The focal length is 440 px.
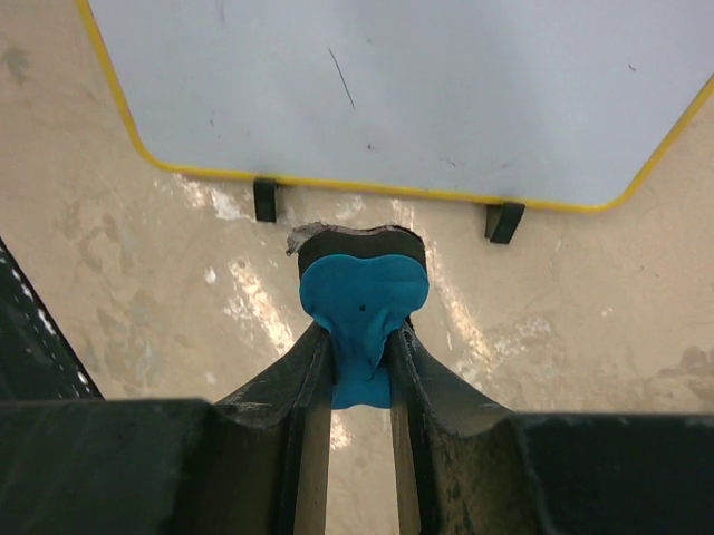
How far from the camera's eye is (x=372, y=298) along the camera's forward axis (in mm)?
122

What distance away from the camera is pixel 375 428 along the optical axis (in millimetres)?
307

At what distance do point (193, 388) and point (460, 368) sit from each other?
185 millimetres

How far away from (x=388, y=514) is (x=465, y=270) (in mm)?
183

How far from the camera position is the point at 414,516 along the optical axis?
0.089m

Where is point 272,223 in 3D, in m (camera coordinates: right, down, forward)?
(-0.062, -0.034, 0.294)

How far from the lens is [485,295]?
0.989 feet

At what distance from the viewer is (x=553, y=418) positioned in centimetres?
3.8

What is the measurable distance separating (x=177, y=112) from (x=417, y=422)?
0.655ft

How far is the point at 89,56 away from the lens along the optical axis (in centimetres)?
28.2

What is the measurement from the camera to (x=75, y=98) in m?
0.284

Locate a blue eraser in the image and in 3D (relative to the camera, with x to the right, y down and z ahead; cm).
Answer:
(363, 299), at (-0.1, 0.7, 12.2)

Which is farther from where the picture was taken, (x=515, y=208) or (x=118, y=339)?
(x=118, y=339)

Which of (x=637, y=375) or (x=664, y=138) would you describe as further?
(x=637, y=375)

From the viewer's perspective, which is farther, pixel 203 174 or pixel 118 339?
pixel 118 339

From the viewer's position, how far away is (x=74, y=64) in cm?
28.2

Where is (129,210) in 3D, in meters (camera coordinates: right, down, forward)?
(-0.157, -0.043, 0.290)

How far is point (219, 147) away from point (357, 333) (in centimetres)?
16.0
